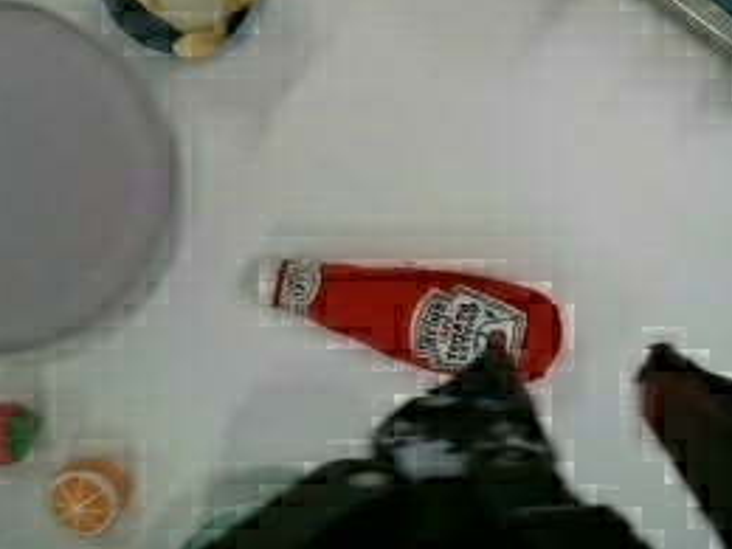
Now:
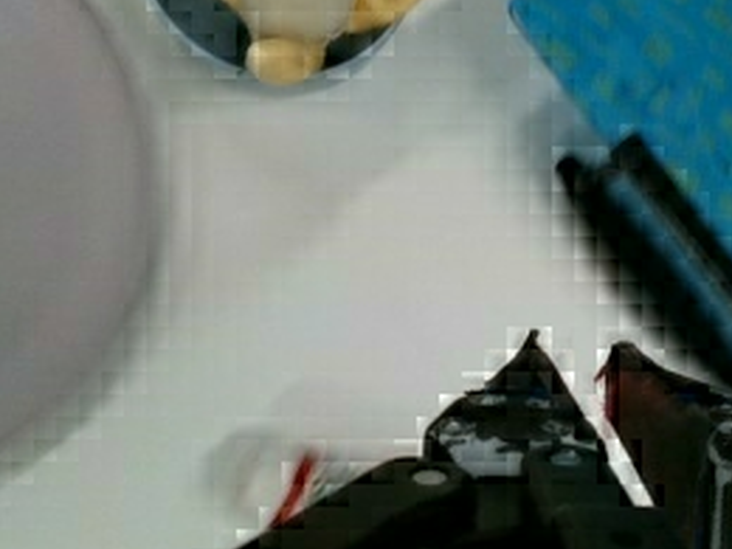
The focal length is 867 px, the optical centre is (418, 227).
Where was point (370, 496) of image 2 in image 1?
on the gripper
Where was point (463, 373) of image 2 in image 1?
[582, 446]
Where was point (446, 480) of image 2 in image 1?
on the gripper
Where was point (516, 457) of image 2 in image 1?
on the gripper
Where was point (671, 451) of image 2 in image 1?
on the gripper
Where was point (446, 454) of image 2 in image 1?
on the gripper
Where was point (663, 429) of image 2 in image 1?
on the gripper
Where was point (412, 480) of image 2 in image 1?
on the gripper
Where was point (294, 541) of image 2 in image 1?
on the gripper
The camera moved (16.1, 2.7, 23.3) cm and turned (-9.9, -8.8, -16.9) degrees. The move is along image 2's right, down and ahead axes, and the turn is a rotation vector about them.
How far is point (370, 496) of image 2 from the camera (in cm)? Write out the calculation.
Same point in image 1: it moves with the camera, so can't triangulate
Estimated depth ≈ 10.9 cm
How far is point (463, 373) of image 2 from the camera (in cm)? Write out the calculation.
Same point in image 1: (582, 446)
Lens distortion: small
With the camera's turn undone = (582, 446) rotated by (9.9, 8.8, 16.9) degrees = (665, 356)
Disparity in x = 665 − 463 = 202 px
Pixels from centre = 665 − 418 = 247 px
Depth = (focal length × move right − pixels from centre × move ahead) / disparity = (867 × 16.1 − 247 × 23.3) / 202 = (13958.7 − 5755.1) / 202 = 8203.6 / 202 = 40.6 cm
